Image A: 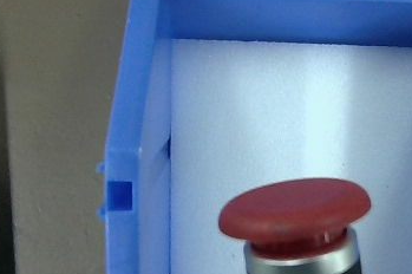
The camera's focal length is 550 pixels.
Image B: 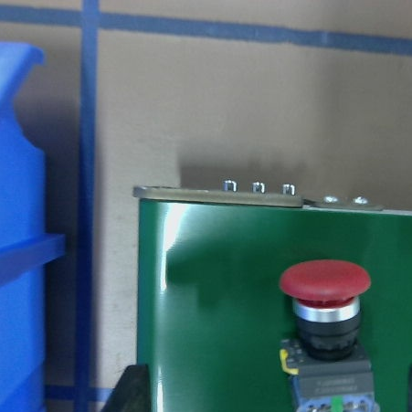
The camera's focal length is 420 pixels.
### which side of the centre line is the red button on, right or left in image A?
right

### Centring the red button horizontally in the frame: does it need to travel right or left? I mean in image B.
left

